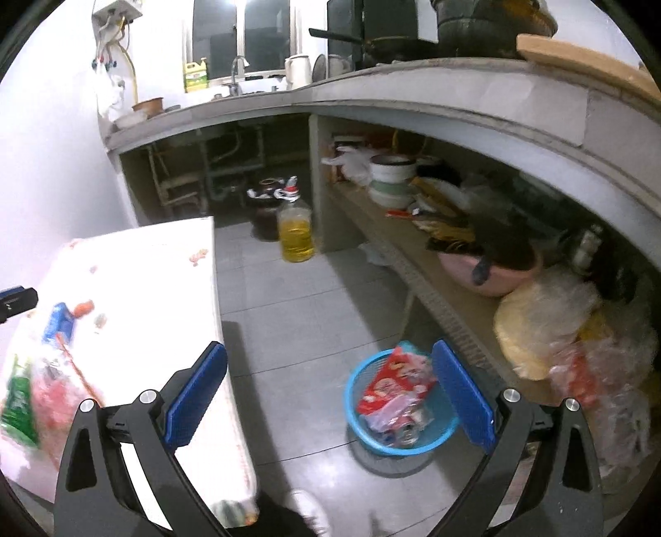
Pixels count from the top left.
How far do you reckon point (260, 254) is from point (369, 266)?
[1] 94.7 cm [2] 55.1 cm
[2]
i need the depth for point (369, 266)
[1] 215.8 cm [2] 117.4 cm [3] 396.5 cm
[2]
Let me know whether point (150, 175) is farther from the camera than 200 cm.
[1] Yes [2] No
[2]
